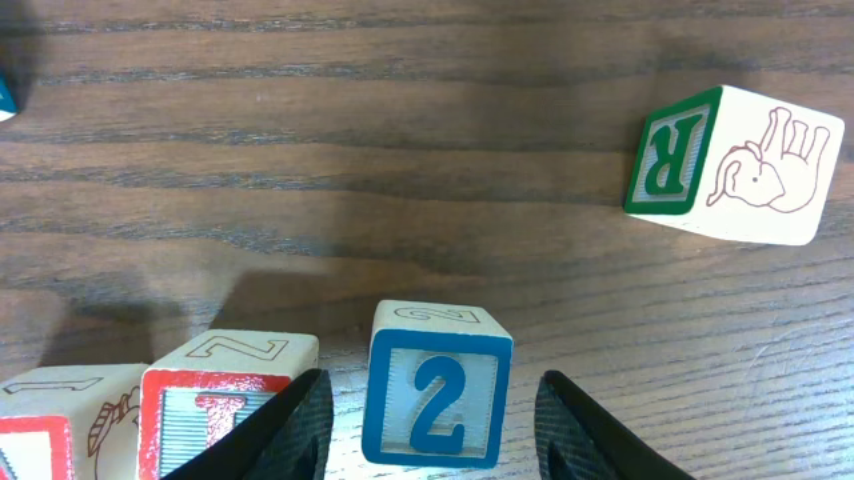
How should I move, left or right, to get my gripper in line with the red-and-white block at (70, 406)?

left

